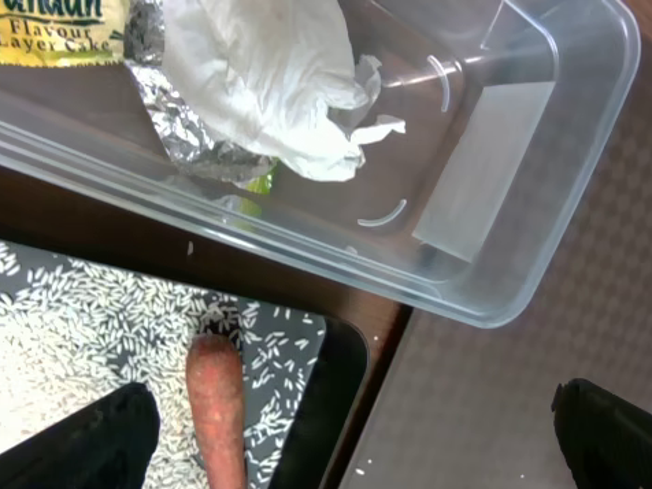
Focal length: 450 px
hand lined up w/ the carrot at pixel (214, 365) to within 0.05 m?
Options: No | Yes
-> No
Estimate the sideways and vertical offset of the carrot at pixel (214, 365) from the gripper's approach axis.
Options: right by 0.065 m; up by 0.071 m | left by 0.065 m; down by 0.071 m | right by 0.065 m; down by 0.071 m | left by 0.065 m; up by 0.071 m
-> left by 0.065 m; down by 0.071 m
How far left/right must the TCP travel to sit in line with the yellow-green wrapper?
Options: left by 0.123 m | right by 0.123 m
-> left by 0.123 m
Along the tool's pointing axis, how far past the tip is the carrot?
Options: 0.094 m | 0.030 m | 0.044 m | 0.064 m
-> 0.094 m
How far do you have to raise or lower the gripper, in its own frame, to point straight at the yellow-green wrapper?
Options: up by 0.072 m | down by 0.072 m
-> up by 0.072 m
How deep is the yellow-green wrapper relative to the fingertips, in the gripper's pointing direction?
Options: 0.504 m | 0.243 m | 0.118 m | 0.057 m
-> 0.118 m
